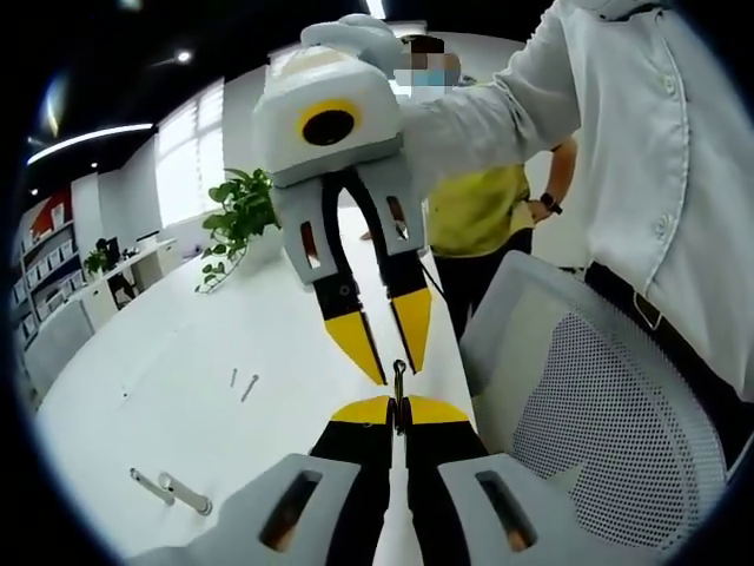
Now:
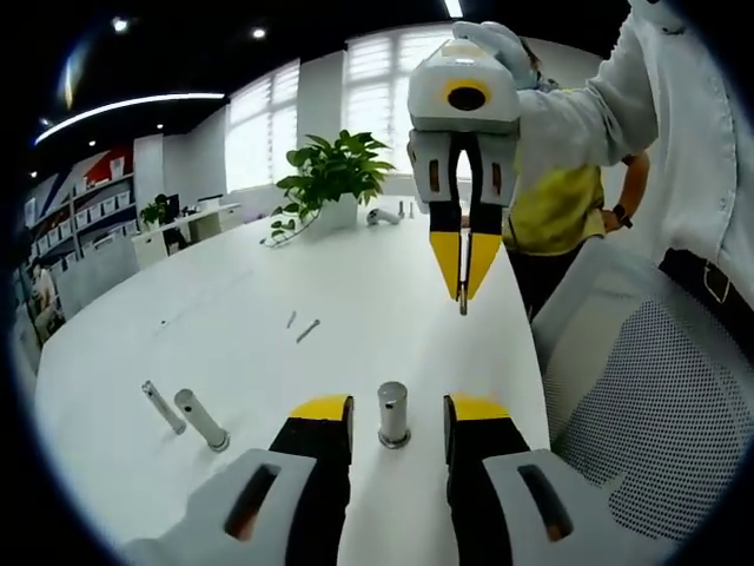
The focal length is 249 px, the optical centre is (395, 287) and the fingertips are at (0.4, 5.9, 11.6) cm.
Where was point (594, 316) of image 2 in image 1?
[522, 333]
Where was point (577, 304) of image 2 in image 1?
[506, 319]
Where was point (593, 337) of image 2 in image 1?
[524, 351]
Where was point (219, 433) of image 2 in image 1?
[202, 500]
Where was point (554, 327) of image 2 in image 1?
[485, 343]
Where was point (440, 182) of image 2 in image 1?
[318, 250]
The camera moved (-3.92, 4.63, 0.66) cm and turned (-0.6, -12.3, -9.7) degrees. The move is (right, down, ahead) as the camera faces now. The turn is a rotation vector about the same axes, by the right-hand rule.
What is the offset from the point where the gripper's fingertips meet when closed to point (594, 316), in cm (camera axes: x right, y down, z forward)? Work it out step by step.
Match in image 1: (522, 333)
Lens distortion: noticeable, but triangulation still works here
With the camera's turn undone = (522, 333) rotated by (0.6, 12.3, 9.7) degrees = (587, 365)
Disparity in y = 365 − 316 = 49 px
Pixels from centre = 365 − 287 = 78 px
Depth = (focal length × move down − pixels from centre × move ahead) ÷ disparity = (249 × 4.63 − 78 × 0.66) ÷ 49 = (1152.87 − 51.48) ÷ 49 = 1101.39 ÷ 49 = 22.5 cm
Right of the camera ≈ 23.5 cm
Down from the camera ≈ 3.5 cm
Offset = (right, down, depth) − fingertips = (23.5, 3.5, 22.5) − (0.4, 5.9, 11.6) = (23.1, -2.4, 10.9) cm
Between the fingers? no
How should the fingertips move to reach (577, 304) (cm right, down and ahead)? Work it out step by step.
Match in image 1: (506, 319)
Lens distortion: noticeable, but triangulation still works here
With the camera's turn undone = (506, 319) rotated by (0.6, 12.3, 9.7) degrees = (569, 346)
Disparity in y = 346 − 304 = 42 px
Pixels from centre = 346 − 287 = 59 px
Depth = (focal length × move down − pixels from centre × move ahead) ÷ disparity = (249 × 4.63 − 59 × 0.66) ÷ 42 = (1152.87 − 38.94) ÷ 42 = 1113.93 ÷ 42 = 26.5 cm
Right of the camera ≈ 24.1 cm
Down from the camera ≈ 2.3 cm
Offset = (right, down, depth) − fingertips = (24.1, 2.3, 26.5) − (0.4, 5.9, 11.6) = (23.7, -3.6, 14.9) cm
Between the fingers? no
